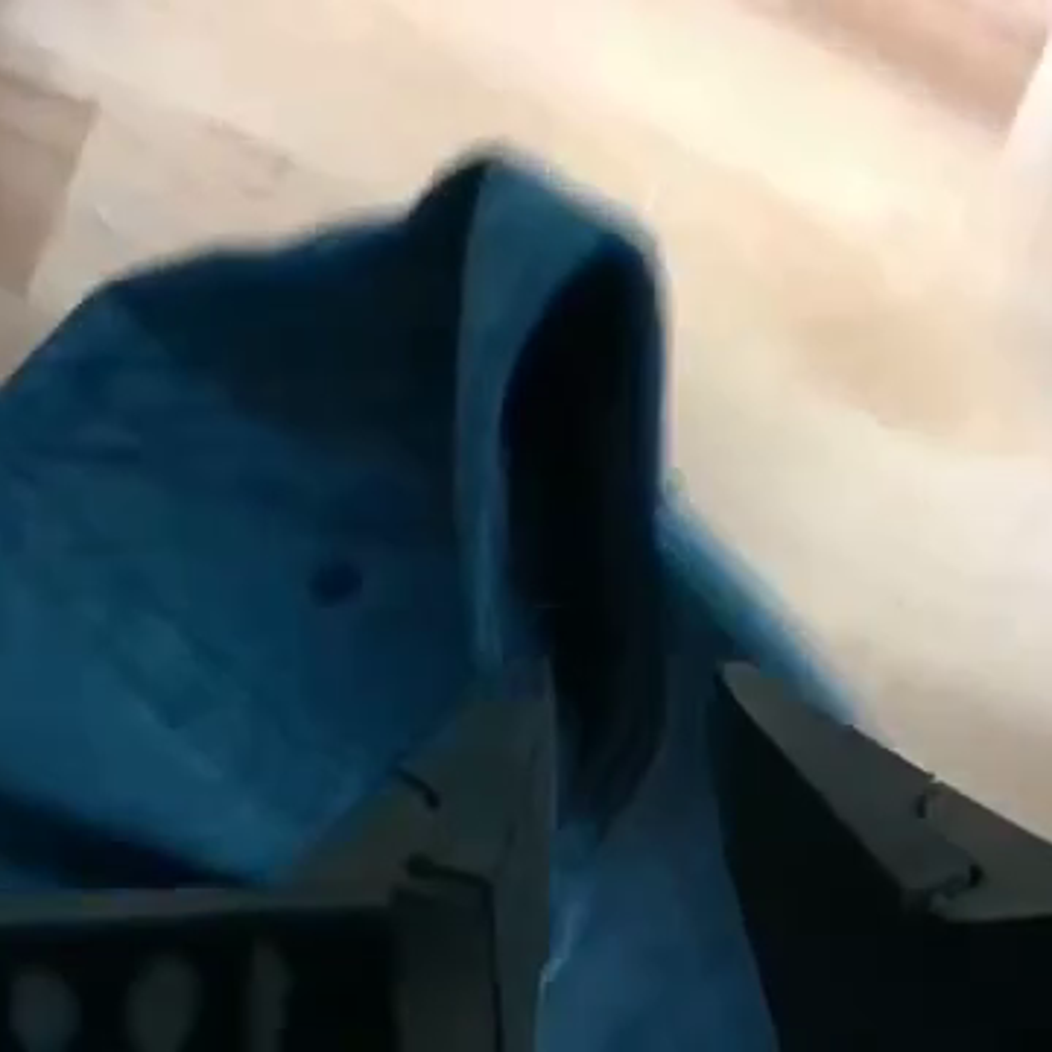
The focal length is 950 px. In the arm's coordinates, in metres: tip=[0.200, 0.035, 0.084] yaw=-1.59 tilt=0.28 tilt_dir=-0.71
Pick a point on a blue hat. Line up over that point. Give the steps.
Blue hat: at (170, 615)
Going straight down, the gripper lands at: (546, 593)
Offset right in the picture ≈ -0.071 m
Offset up in the picture ≈ -0.004 m
Picture right, in the arm's axes = (cos(yaw), sin(yaw)) = (cos(-1.59), sin(-1.59)) = (-0.019, -1.000)
Picture up, in the arm's axes = (-sin(yaw), cos(yaw)) = (1.000, -0.019)
Move = offset right × picture right + offset up × picture up = -0.071 × (-0.019, -1.000) + (-0.004) × (1.000, -0.019) = (-0.003, 0.071) m
Target = tip + move = (0.200, 0.035) + (-0.003, 0.071) = (0.197, 0.106) m
Distance to move = √((-0.003)² + 0.071²) = 0.071 m
Lined up before moving (within 0.02 m)? 0.071 ≥ 0.02, so no
